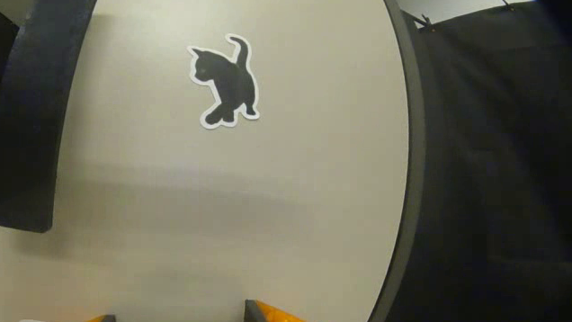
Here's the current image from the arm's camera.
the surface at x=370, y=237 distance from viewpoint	18.7 centimeters
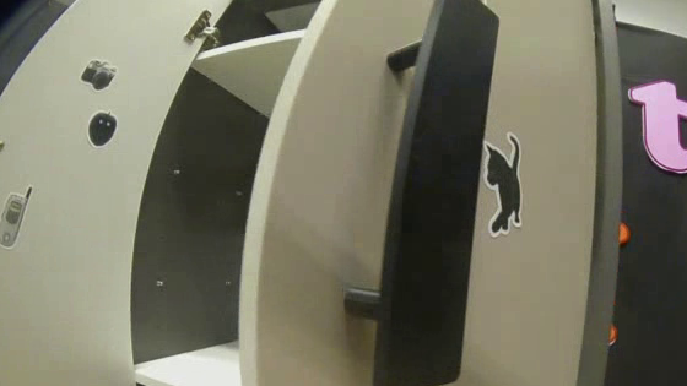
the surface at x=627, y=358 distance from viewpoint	56.4 centimeters
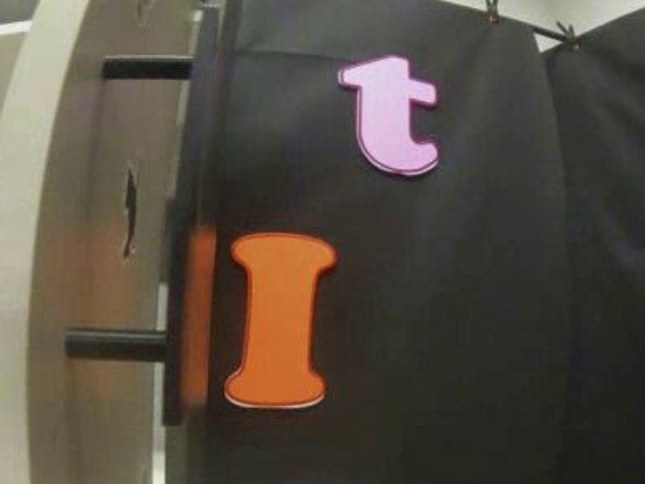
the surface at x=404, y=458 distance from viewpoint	82.8 centimeters
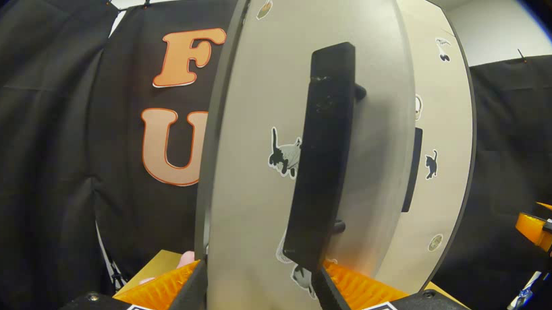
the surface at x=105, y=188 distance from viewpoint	65.7 centimeters
